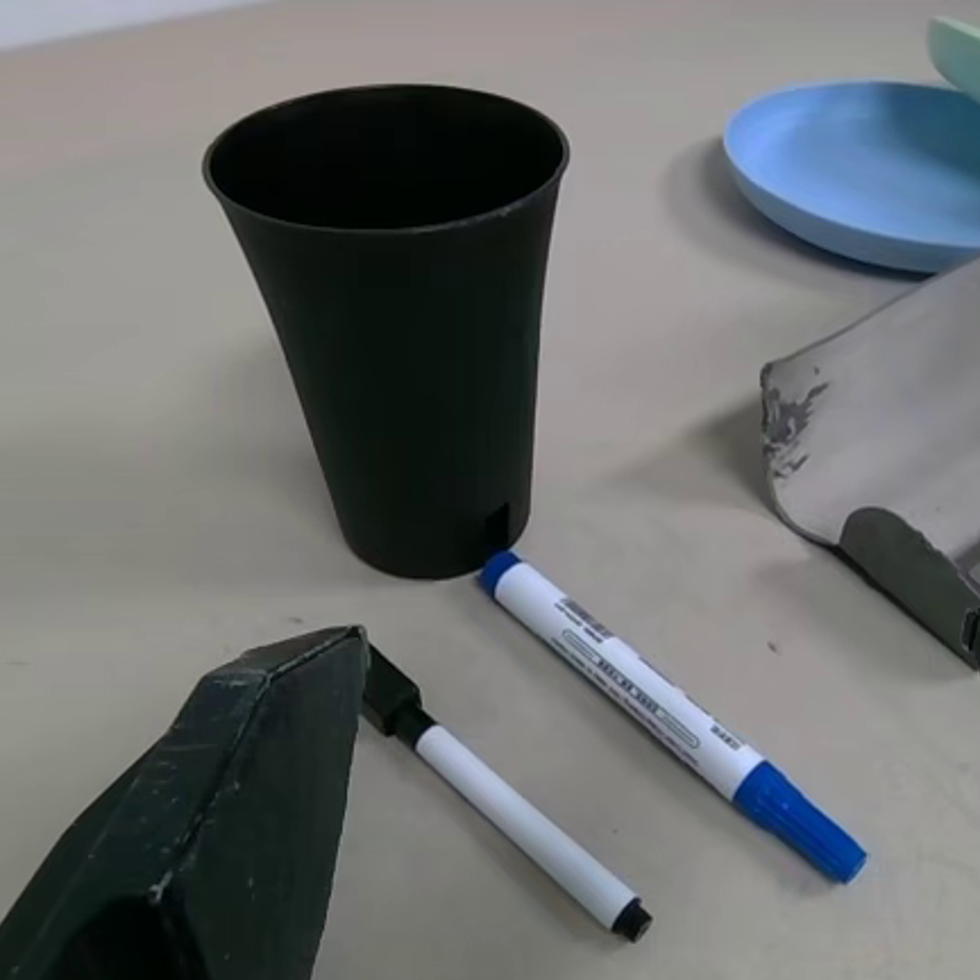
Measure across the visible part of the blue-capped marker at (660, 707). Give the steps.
Actual span ≈ 12.0 cm
Opposite edges: (489, 564), (858, 872)
Span in the image = √((858 − 489)² + (872 − 564)²) = 481 px
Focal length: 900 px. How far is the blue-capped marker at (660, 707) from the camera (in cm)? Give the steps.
Distance from the camera = focal length × actual span ÷ span in the image = 900 × 12.0 ÷ 481 = 22.5 cm
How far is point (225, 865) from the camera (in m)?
0.066
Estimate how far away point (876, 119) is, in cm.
47.5
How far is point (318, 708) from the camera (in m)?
0.088
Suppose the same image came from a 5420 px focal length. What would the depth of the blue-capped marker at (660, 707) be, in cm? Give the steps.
Distance from the camera = focal length × actual span ÷ span in the image = 5420 × 12.0 ÷ 481 = 135.2 cm
